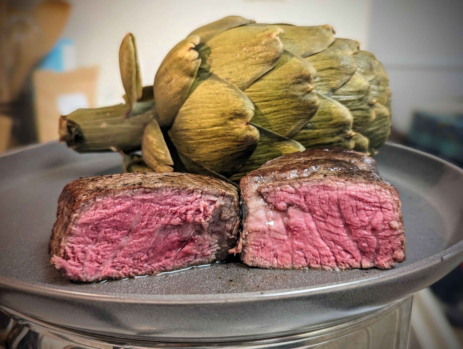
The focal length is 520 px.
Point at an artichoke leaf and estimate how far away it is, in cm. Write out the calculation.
Position in the image: (215, 124)
Endpoints: (203, 70), (225, 172)
Apparent span = sqrt((225 - 203)^2 + (172 - 70)^2) = 104 px
Actual span: about 5.1 cm
Distance = focal length * actual span / apparent span = 520 * 5.1 / 104 = 25.5 cm
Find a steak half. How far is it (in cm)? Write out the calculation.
Position in the image: (141, 225)
Endpoints: (51, 236), (237, 212)
Apparent span = sqrt((237 - 51)^2 + (236 - 212)^2) = 188 px
Actual span: about 7.9 cm
Distance = focal length * actual span / apparent span = 520 * 7.9 / 188 = 21.9 cm
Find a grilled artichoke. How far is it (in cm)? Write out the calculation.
Position in the image: (256, 97)
Endpoints: (61, 120), (385, 85)
Apparent span = sqrt((385 - 61)^2 + (120 - 85)^2) = 326 px
Actual span: about 16.1 cm
Distance = focal length * actual span / apparent span = 520 * 16.1 / 326 = 25.7 cm
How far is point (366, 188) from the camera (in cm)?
21.6
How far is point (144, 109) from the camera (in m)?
0.28
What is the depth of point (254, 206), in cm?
22.2
